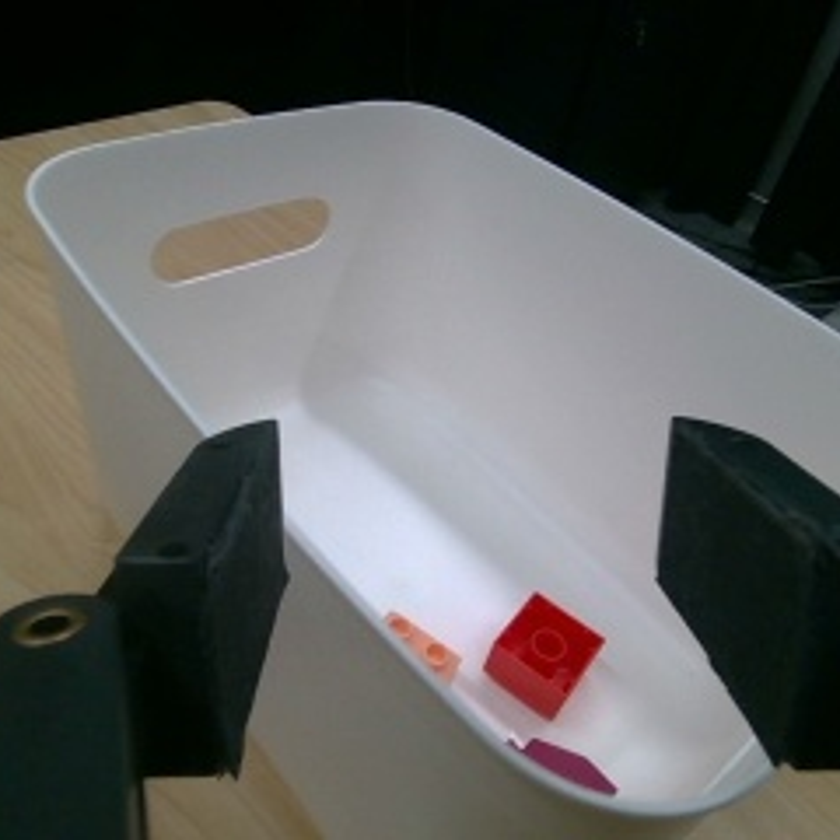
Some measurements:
how wide is the red block at (547, 649), more than 20 mm? Write 1 for yes and 0 for no.
Answer: 1
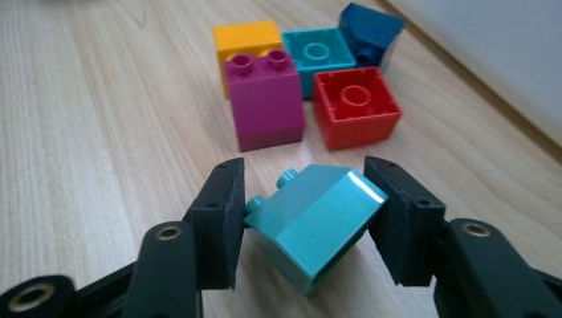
how wide is the magenta brick, more than 20 mm? Write 1 for yes and 0 for no.
Answer: 1
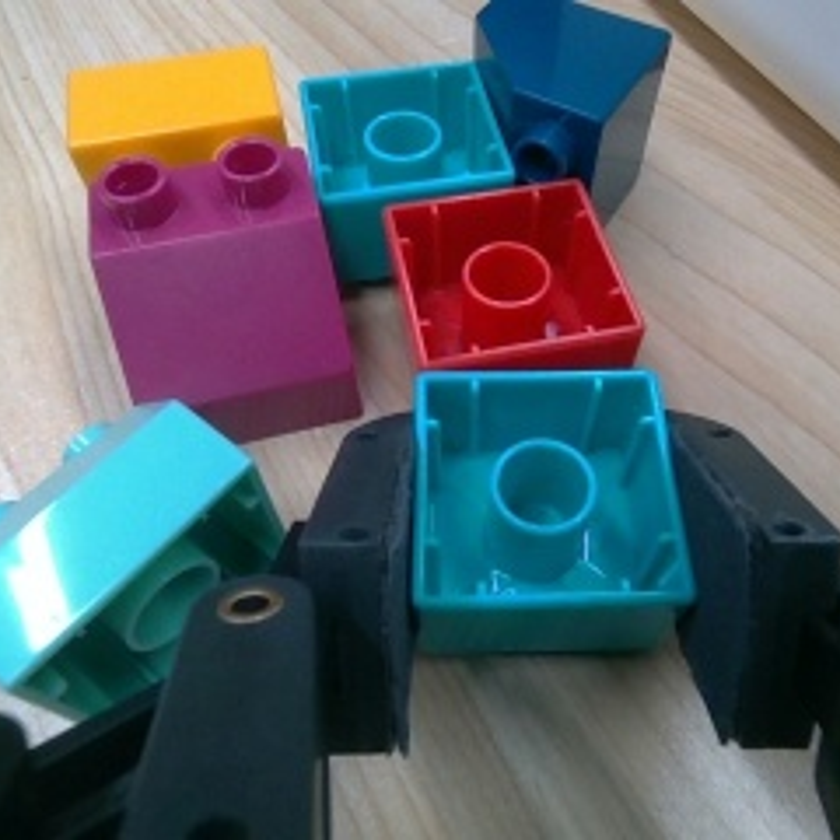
how wide is the purple brick, more than 10 mm? Write 1 for yes and 0 for no.
Answer: 1
